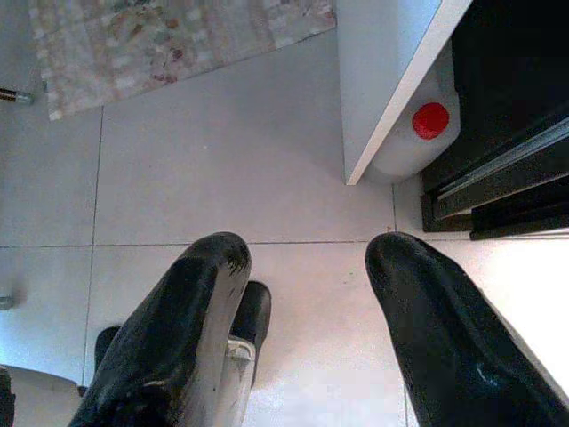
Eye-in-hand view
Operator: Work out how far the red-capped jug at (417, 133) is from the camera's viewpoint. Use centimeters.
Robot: 47.6
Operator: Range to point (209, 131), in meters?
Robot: 0.721
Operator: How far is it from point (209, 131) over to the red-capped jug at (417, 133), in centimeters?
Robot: 41.2
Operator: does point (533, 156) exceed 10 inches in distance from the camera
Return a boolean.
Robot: True
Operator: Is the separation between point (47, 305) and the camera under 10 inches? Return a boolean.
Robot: False
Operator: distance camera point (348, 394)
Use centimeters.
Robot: 63.7
